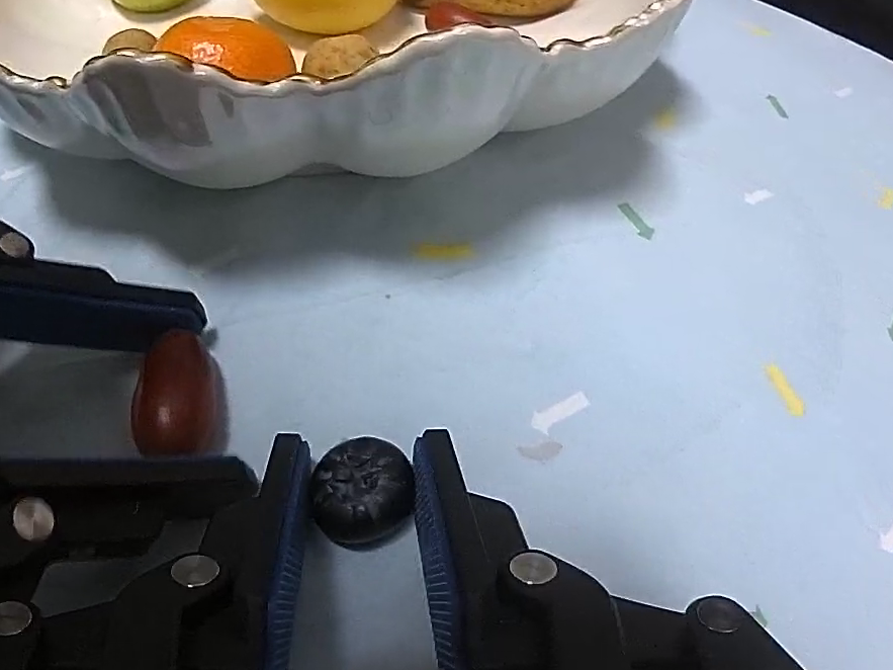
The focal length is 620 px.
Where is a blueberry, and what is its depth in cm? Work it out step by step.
Position in the image: (363, 487)
Endpoints: (362, 436), (362, 545)
Apparent size = 545 − 436 = 109 px
Real size ≈ 2.1 cm
Distance from the camera = focal length × real size ÷ apparent size = 620 × 2.1 ÷ 109 = 11.9 cm
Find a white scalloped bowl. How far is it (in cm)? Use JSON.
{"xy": [32, 21], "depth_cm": 21.4}
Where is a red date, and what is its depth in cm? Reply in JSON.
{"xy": [173, 405], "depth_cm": 12.4}
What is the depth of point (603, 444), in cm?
12.7
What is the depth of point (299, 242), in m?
0.171
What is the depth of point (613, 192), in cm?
17.8
